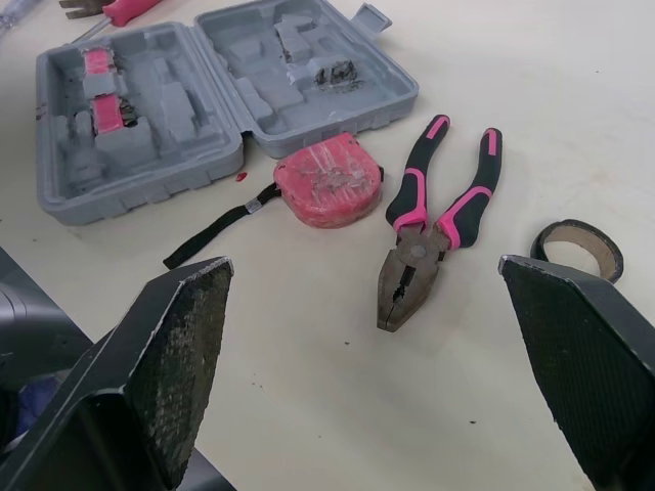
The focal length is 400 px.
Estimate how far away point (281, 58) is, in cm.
34.3
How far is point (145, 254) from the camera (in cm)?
22.5
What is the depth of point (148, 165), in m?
0.259
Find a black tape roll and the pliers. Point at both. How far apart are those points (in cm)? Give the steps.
Black tape roll: pixel (576, 232), depth ~ 21.6 cm
Pliers: pixel (407, 275), depth ~ 19.9 cm
Offset across the image ~ 9.9 cm
Depth offset = 21.6 - 19.9 = 1.7 cm
Straight-line distance = sqrt(offset across the image**2 + depth offset**2) = sqrt(9.9**2 + 1.7**2) = 10.0 cm
